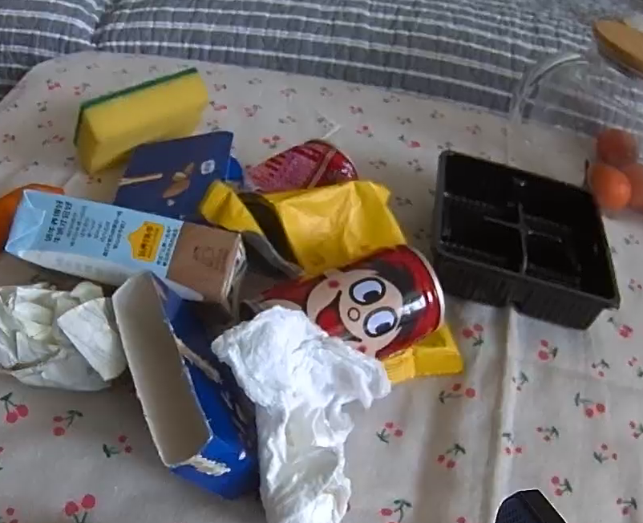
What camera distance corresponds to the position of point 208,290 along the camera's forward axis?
25.7cm

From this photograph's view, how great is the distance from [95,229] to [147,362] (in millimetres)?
95

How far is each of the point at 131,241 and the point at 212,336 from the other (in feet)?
0.232

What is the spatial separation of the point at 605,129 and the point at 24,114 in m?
0.464

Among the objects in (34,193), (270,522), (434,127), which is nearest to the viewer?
(270,522)

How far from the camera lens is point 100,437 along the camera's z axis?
235 mm

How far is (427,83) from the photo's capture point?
1.718 ft

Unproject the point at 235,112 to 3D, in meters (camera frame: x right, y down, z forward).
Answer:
(-0.067, -0.120, 0.436)

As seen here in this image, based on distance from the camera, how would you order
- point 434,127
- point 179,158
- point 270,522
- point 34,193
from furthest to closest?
point 434,127 > point 179,158 > point 34,193 > point 270,522

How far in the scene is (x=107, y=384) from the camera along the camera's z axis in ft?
0.786

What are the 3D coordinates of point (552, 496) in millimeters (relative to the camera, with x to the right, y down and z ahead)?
(114, 108, 236)

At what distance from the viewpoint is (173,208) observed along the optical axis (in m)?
0.305

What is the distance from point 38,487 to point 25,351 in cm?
6.4

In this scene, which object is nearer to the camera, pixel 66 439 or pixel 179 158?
pixel 66 439

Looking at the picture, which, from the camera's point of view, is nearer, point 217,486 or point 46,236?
point 217,486

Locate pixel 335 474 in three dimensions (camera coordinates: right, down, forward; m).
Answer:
(0.007, 0.081, 0.204)

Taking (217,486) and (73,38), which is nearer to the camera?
(217,486)

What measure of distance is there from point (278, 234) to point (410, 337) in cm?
9.2

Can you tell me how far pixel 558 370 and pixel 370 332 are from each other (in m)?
0.126

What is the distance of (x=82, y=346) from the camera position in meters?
0.223

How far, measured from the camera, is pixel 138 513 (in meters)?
0.212

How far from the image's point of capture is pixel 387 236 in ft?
1.021

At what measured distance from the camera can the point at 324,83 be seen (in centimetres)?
49.7
